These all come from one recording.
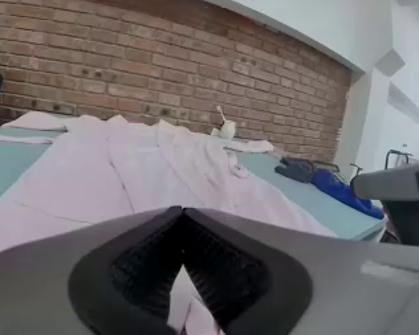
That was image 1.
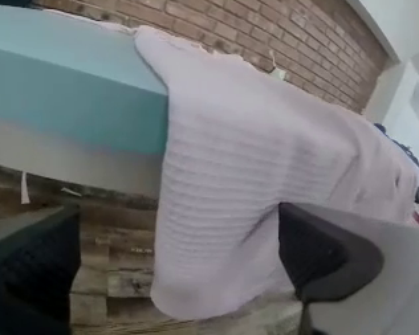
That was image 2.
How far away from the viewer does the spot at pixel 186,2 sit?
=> 0.620 meters
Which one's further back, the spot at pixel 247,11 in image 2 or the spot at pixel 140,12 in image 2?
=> the spot at pixel 247,11 in image 2
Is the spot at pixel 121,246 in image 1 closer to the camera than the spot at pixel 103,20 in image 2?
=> yep
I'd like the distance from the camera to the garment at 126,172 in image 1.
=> 0.395 meters
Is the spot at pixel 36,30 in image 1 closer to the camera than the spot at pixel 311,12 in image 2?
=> yep
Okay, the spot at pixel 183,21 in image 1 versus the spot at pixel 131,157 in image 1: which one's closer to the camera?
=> the spot at pixel 131,157 in image 1
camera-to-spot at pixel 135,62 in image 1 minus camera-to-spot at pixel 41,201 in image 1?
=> 0.534 meters
